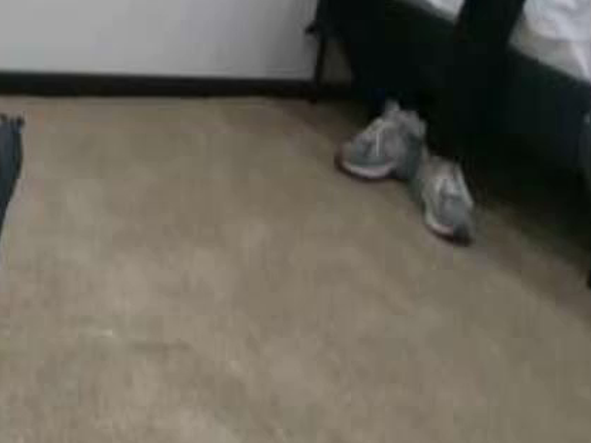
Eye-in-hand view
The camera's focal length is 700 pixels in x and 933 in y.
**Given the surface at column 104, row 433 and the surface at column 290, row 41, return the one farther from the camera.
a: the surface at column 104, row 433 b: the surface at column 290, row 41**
b

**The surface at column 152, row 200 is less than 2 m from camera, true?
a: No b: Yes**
b

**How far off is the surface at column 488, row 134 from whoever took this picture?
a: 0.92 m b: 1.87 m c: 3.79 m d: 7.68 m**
b

